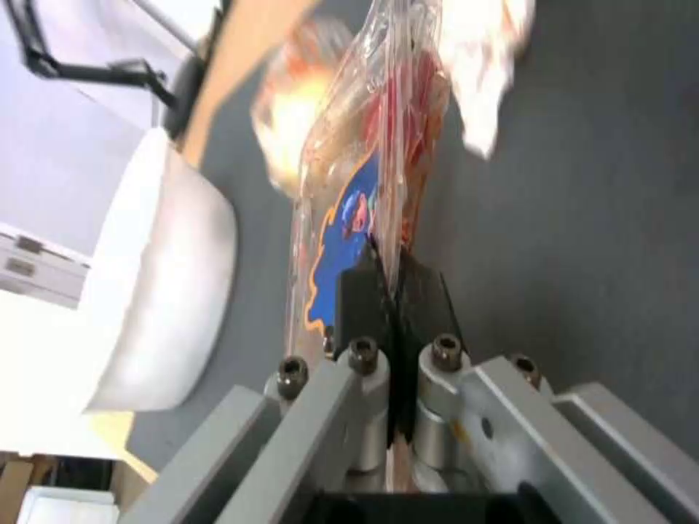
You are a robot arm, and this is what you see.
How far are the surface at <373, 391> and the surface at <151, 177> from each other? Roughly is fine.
~419 millimetres
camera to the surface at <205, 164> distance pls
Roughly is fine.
~568 millimetres
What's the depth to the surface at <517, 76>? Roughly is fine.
~195 millimetres
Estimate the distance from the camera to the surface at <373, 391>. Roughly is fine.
~88 millimetres
